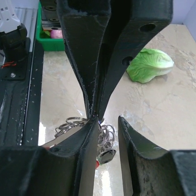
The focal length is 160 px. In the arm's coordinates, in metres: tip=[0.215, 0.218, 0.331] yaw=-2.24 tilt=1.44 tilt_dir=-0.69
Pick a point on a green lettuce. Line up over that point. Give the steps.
Green lettuce: at (150, 65)
Where the gripper would land: (107, 119)
Gap right in the picture ≈ 0.187 m
Gap up in the picture ≈ 0.331 m
Picture right, in the arm's axes = (cos(yaw), sin(yaw)) = (cos(-2.24), sin(-2.24)) = (-0.620, -0.784)
Picture up, in the arm's axes = (-sin(yaw), cos(yaw)) = (0.784, -0.620)
Move = gap right × picture right + gap up × picture up = 0.187 × (-0.620, -0.784) + 0.331 × (0.784, -0.620) = (0.144, -0.352) m
New position = tip + move = (0.215, 0.218) + (0.144, -0.352) = (0.359, -0.134) m
Length of the move = √(0.144² + (-0.352)²) = 0.380 m
Lined up before moving (within 0.02 m)? 0.380 ≥ 0.02, so no
